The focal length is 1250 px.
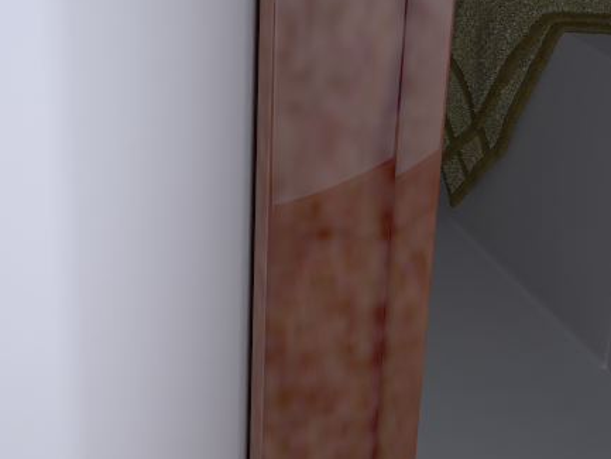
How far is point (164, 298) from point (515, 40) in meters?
1.48

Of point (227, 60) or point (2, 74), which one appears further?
point (227, 60)

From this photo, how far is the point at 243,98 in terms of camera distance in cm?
56

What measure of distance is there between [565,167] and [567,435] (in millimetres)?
423

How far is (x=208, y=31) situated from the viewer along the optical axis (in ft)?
1.78

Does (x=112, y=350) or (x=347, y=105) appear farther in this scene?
(x=112, y=350)

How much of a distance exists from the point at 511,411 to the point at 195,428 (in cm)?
124

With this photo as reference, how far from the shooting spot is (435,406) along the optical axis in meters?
1.82

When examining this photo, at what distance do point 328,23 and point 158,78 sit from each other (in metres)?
0.09

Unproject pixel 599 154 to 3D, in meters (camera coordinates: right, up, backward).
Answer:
(0.42, 0.11, -1.87)

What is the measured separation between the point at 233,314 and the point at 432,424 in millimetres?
1203

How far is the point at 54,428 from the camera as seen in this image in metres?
0.61

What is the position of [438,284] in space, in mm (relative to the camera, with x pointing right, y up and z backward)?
(219, -91, -2137)

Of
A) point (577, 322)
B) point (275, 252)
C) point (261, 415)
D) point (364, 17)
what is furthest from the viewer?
point (577, 322)

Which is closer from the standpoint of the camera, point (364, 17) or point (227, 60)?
point (364, 17)

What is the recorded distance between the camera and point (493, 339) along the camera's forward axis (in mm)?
1986

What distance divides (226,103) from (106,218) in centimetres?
8

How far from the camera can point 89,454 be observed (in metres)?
0.62

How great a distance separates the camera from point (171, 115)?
1.82 feet

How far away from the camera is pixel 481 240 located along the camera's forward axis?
2256 millimetres

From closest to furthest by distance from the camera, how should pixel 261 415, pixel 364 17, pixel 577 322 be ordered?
pixel 364 17 < pixel 261 415 < pixel 577 322

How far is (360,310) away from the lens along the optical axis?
0.57m

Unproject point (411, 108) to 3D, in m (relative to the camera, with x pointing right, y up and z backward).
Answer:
(0.04, 0.05, -0.54)
